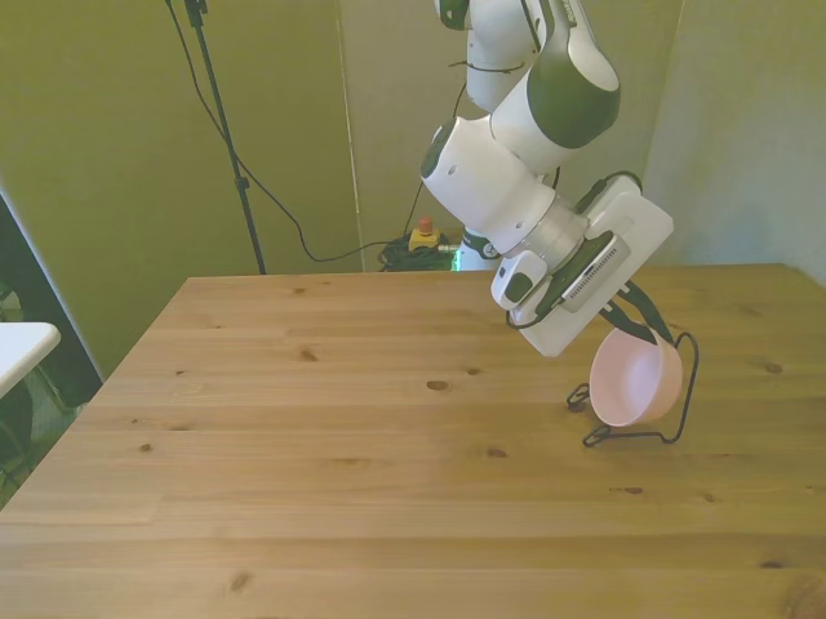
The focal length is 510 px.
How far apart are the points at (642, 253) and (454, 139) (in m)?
0.230
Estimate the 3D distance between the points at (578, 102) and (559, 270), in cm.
16.3
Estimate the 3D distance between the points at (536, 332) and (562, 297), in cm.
4.7
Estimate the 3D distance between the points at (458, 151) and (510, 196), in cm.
6.7
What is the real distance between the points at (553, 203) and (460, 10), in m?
0.449
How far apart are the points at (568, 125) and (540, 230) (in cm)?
10.1
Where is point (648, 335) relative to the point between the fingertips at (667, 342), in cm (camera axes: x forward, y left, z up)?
-1.3, 2.8, 0.8
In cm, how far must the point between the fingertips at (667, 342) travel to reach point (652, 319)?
4.2
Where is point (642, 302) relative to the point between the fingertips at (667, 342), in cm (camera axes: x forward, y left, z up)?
-2.3, 4.0, 4.5
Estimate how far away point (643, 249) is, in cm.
53.8
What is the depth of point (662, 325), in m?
0.566
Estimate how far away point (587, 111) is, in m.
0.478
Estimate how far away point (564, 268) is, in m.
0.534
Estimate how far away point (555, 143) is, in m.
0.513
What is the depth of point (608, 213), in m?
0.529
